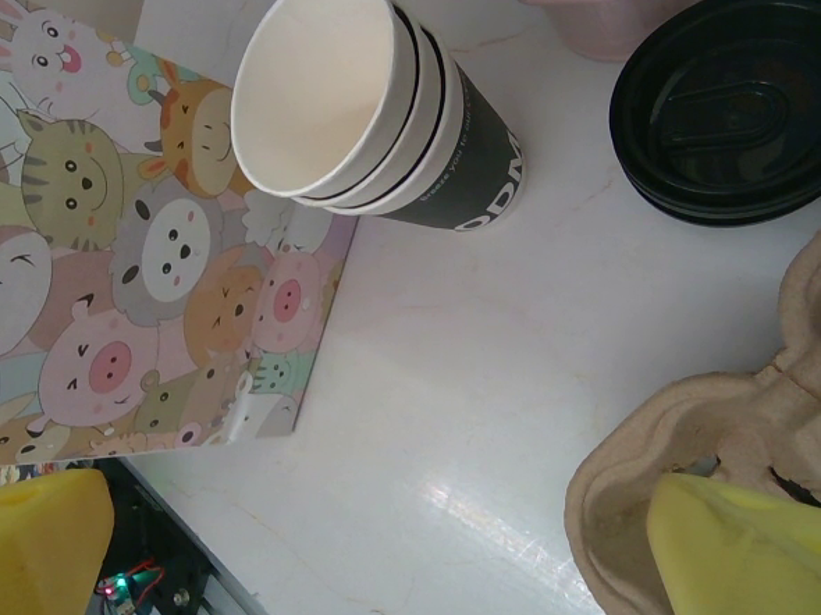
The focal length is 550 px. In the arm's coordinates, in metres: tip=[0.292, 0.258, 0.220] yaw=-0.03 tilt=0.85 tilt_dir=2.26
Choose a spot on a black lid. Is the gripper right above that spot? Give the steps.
Black lid: at (717, 98)
Where the gripper would land: (609, 431)
Gap right in the image ~ 0.043 m
Gap up in the image ~ 0.136 m
Image right, in the arm's axes = (cos(yaw), sin(yaw)) = (cos(-0.03), sin(-0.03)) = (1.000, -0.030)
Image up, in the arm's axes = (-sin(yaw), cos(yaw)) = (0.030, 1.000)
Move = gap right * image right + gap up * image up = 0.043 * (1.000, -0.030) + 0.136 * (0.030, 1.000) = (0.047, 0.135) m
New position = tip + move = (0.292, 0.258) + (0.047, 0.135) = (0.339, 0.393) m
Distance to move = sqrt(0.047**2 + 0.135**2) = 0.143 m
Lined up (within 0.02 m)? 0.143 >= 0.02, so no
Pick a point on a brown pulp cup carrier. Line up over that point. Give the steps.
Brown pulp cup carrier: at (745, 429)
Where the gripper would land: (609, 431)
Gap right in the image ~ 0.042 m
Gap up in the image ~ 0.000 m
Image right, in the arm's axes = (cos(yaw), sin(yaw)) = (cos(-0.03), sin(-0.03)) = (1.000, -0.030)
Image up, in the arm's axes = (-sin(yaw), cos(yaw)) = (0.030, 1.000)
Move = gap right * image right + gap up * image up = 0.042 * (1.000, -0.030) + 0.000 * (0.030, 1.000) = (0.042, -0.001) m
New position = tip + move = (0.292, 0.258) + (0.042, -0.001) = (0.334, 0.257) m
Distance to move = sqrt(0.042**2 + (-0.001)**2) = 0.042 m
Lined up to begin with (within 0.02 m)? 0.042 >= 0.02, so no
